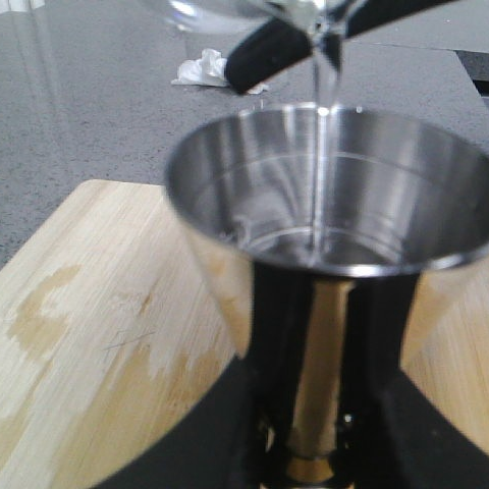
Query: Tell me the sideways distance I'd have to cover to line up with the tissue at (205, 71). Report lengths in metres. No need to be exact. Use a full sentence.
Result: To line the gripper up with the tissue at (205, 71), it needs to move 0.10 metres to the left.
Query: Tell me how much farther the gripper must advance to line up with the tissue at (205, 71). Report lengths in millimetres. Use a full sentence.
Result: The forward offset of the tissue at (205, 71) from the gripper's fingertips along the approach axis is 419 millimetres.
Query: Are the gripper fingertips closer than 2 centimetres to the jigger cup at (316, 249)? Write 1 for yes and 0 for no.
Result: 0
